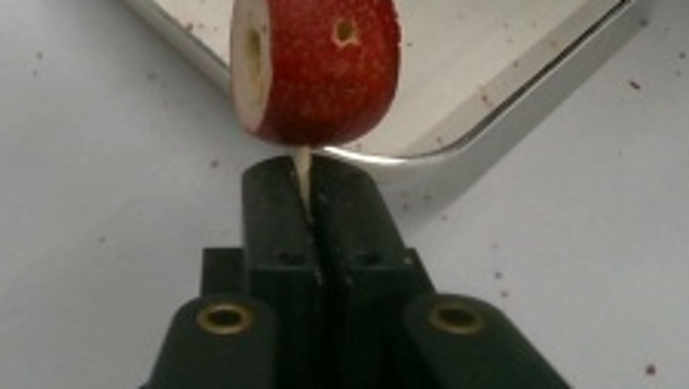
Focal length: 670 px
**Question:** From the camera's point of view, is point (x=298, y=26) or point (x=592, y=87) farther away?
(a) point (x=592, y=87) (b) point (x=298, y=26)
**Answer:** (a)

**Question:** From the camera's point of view, is point (x=316, y=59) or point (x=191, y=286) farther away?
(a) point (x=316, y=59) (b) point (x=191, y=286)
**Answer:** (b)

**Question:** From the camera's point of view, is point (x=59, y=341) or point (x=592, y=68) farther away?
(a) point (x=592, y=68) (b) point (x=59, y=341)
**Answer:** (a)

**Question:** So how far away from us is point (x=555, y=160) in this picture?
(a) 2 inches (b) 7 inches (c) 1 inch (d) 4 inches
**Answer:** (b)

**Question:** Find the real distance, not the image one, between point (x=592, y=87) and point (x=316, y=59).
(a) 9 inches (b) 6 inches
**Answer:** (b)

**Question:** Tell me the distance between point (x=191, y=286) and point (x=592, y=68).
(a) 5 inches (b) 3 inches
**Answer:** (a)

